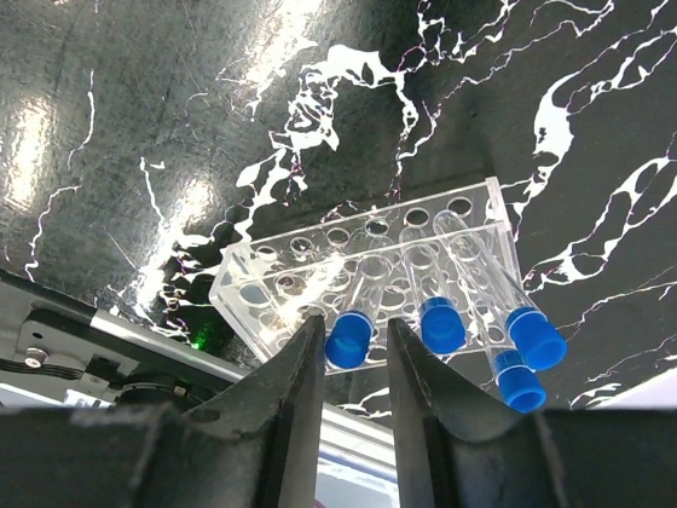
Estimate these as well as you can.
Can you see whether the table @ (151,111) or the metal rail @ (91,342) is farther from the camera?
metal rail
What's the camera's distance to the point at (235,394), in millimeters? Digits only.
85
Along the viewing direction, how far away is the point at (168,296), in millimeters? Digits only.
274
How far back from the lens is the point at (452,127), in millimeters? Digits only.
186
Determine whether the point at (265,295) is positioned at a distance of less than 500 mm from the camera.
yes
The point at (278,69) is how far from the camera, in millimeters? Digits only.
178
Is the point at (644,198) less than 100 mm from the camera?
no
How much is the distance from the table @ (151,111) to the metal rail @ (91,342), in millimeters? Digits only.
170
